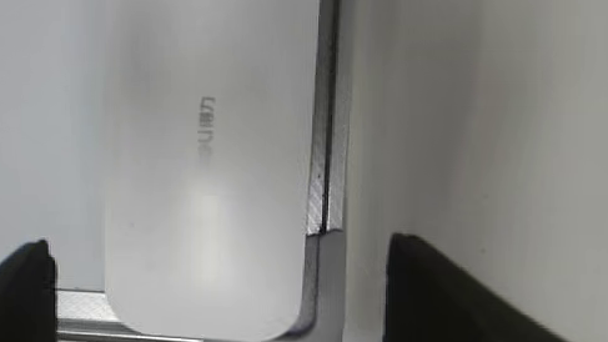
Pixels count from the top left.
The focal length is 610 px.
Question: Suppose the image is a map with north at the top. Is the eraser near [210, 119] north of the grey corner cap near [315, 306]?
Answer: Yes.

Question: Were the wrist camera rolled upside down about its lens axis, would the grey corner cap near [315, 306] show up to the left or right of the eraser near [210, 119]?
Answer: Left.

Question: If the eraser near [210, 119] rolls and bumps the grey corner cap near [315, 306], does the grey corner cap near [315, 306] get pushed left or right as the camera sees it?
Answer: Right.

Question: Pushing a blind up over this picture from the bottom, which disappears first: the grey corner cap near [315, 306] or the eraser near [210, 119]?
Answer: The grey corner cap.

